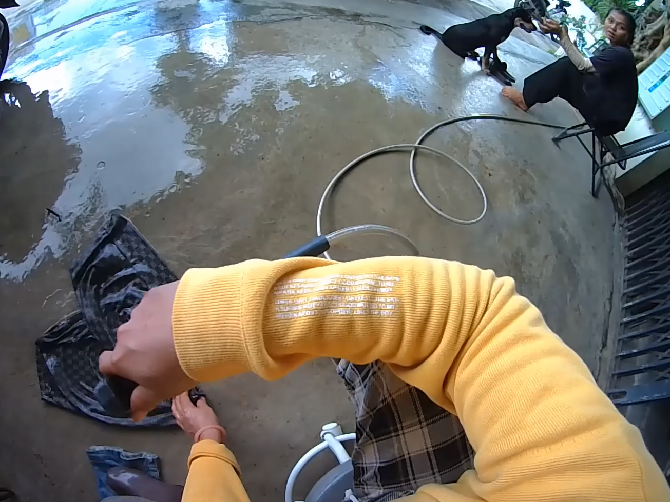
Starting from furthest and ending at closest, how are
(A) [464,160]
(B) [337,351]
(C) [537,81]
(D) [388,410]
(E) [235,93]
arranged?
1. (C) [537,81]
2. (A) [464,160]
3. (E) [235,93]
4. (D) [388,410]
5. (B) [337,351]

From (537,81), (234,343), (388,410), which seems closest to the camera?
(234,343)

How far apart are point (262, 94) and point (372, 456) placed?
3.555 feet

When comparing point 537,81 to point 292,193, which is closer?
point 292,193

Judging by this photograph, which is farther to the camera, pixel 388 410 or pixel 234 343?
pixel 388 410

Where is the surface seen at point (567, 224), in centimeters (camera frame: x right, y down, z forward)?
(109.7, -13.1, 119.2)

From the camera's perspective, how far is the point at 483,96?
1433 mm

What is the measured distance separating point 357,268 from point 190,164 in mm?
780

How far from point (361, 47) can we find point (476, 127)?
667 millimetres

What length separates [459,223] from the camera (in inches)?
38.25

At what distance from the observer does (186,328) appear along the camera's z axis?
0.552 ft

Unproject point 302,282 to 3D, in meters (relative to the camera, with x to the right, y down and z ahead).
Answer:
(-0.020, 0.019, 0.195)

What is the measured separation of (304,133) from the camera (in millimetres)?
951

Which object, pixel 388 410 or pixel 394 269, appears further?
pixel 388 410

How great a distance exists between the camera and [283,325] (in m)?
0.18

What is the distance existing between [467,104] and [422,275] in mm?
1473

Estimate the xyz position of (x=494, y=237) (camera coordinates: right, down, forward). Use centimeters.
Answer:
(55.0, -5.0, 99.5)

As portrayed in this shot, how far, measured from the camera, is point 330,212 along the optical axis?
34.54 inches

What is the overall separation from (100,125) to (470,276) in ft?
3.79

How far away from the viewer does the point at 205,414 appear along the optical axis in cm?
51.5

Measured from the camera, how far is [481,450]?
156mm

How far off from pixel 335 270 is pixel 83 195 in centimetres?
89.4

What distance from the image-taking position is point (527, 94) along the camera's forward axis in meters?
1.44
